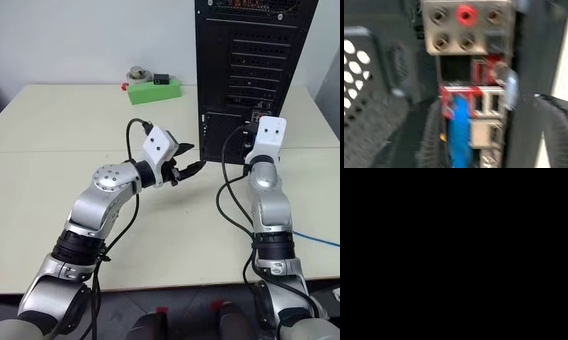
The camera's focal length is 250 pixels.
Need to know the nearer one: the point at (492, 122) or the point at (418, 57). -> the point at (418, 57)
From this vantage point, how far off is the point at (512, 140)? -> 15 centimetres
I wonder if the point at (546, 109) is further away from the camera than the point at (448, 12). -> no
